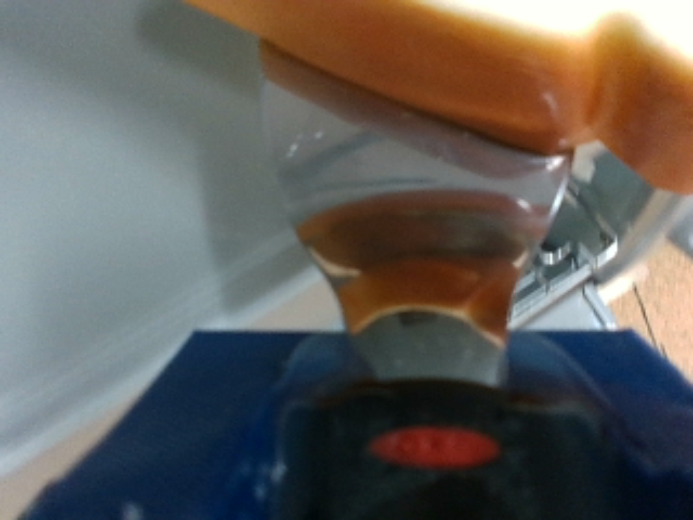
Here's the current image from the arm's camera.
Prompt: Compute the depth of the point at (139, 334) in camera coordinates. Roughly is fine. Spell it out.
Response: one hundred thirty-one millimetres

Prompt: I want to know how far the point at (161, 206) is from the camera. Roughly is fine. Spell it out.
Response: one hundred thirty-eight millimetres

Prompt: Camera-to-point at (9, 248) range? Roughly is fine. Spell it out.
Response: one hundred thirty-five millimetres

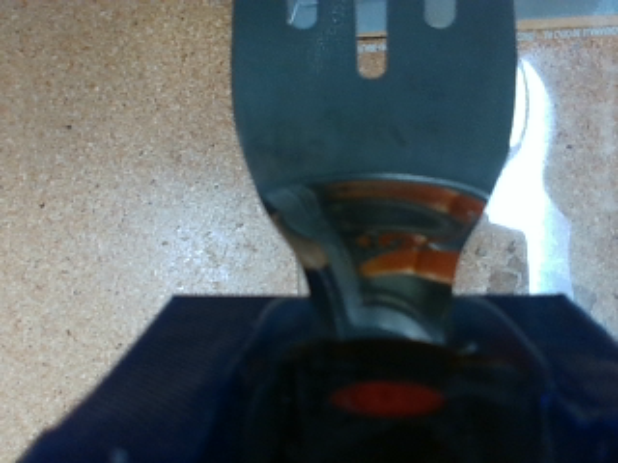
Prompt: Compute the depth of the point at (82, 164) in camera coordinates. Roughly is fine. Spell it out.
Response: two hundred seventy-three millimetres

Prompt: I want to know how far the point at (124, 292) is from the camera. Roughly is fine. Spell it out.
Response: two hundred seventy-two millimetres

Prompt: Camera-to-point at (134, 180) range? Roughly is fine. Spell it out.
Response: two hundred seventy-one millimetres

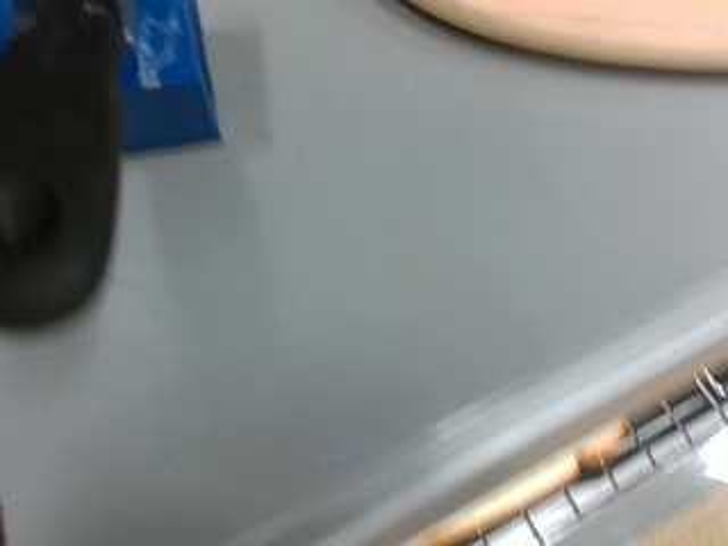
Prompt: Compute the depth of the point at (499, 510) in camera coordinates. Roughly is fine. Spell it out.
Response: two hundred fifty-one millimetres

Prompt: I want to know how far the point at (14, 371) is from the camera. Roughly is fine. Spell it out.
Response: one hundred fifty-nine millimetres

Prompt: Camera-to-point at (494, 117) range? Roughly is fine. Spell it out.
Response: one hundred ninety millimetres

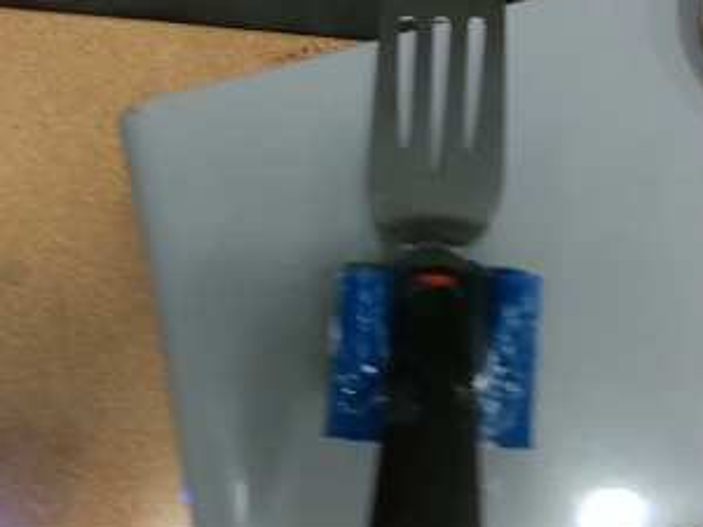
Prompt: Compute the depth of the point at (411, 235) in camera coordinates. Roughly is fine. Spell it out.
Response: two hundred fifteen millimetres

Prompt: I want to know how far the point at (683, 134) is from the camera. Roughly is fine. Spell it out.
Response: two hundred twenty-seven millimetres

Prompt: Camera-to-point at (181, 120) range? Roughly is fine. Spell it out.
Response: two hundred thirty-six millimetres

